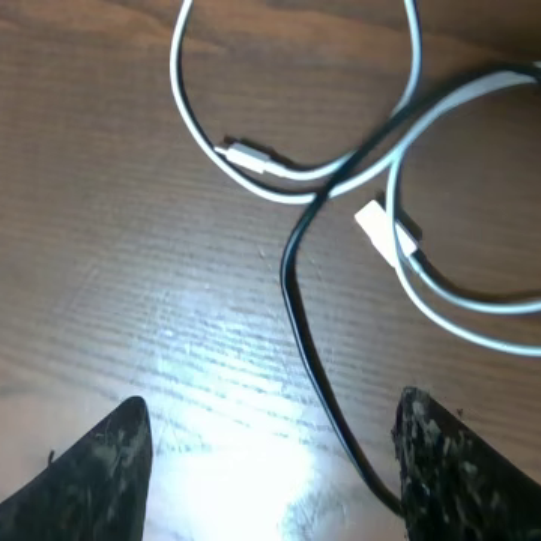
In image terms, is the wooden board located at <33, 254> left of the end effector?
yes
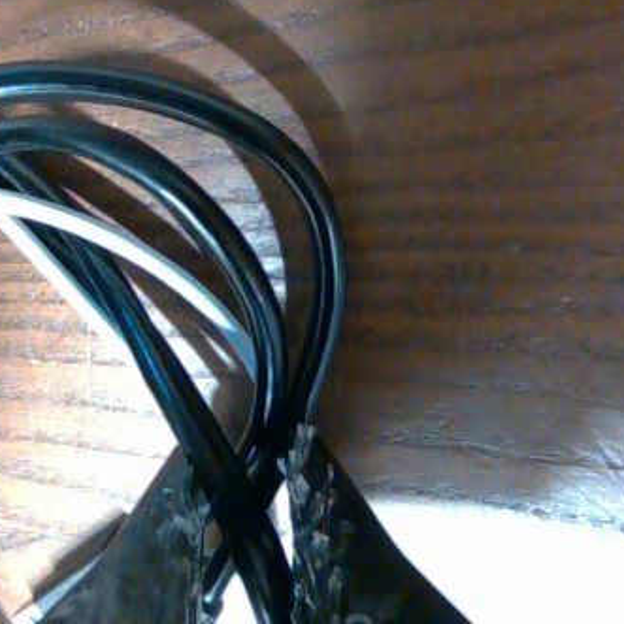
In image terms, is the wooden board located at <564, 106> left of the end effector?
no
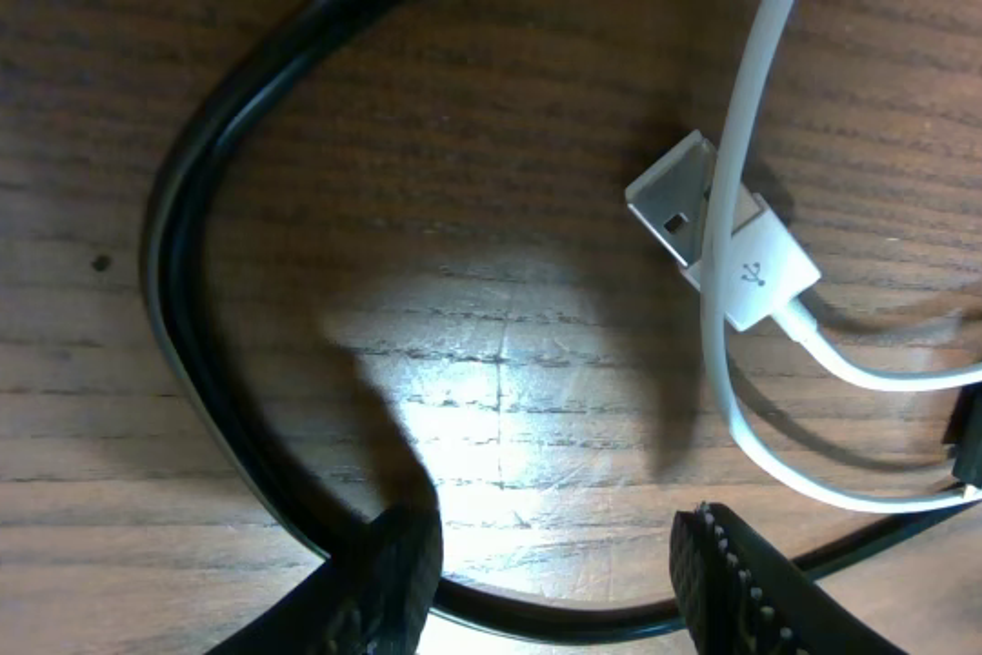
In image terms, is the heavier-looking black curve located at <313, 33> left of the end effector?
yes
